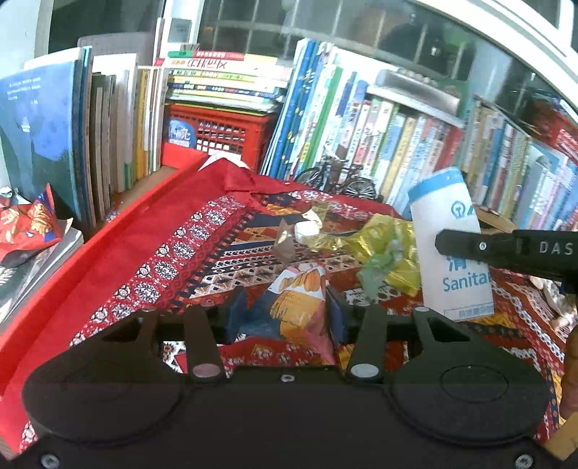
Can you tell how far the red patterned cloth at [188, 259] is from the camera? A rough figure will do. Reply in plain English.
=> The z-distance from the camera to the red patterned cloth at [188, 259] is 32 cm.
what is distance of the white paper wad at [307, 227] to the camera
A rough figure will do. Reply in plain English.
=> The depth at the white paper wad at [307, 227] is 40 cm.
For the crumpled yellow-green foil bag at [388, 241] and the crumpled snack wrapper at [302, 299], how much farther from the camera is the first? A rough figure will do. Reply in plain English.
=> Along the optical axis, the crumpled yellow-green foil bag at [388, 241] is offset behind the crumpled snack wrapper at [302, 299] by 25 cm.
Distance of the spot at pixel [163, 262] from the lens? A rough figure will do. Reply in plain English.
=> Along the camera's viewing axis, the spot at pixel [163, 262] is 30 cm out.
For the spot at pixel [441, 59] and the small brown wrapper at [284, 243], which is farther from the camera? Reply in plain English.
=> As for the spot at pixel [441, 59] and the small brown wrapper at [284, 243], the farther away is the spot at pixel [441, 59].
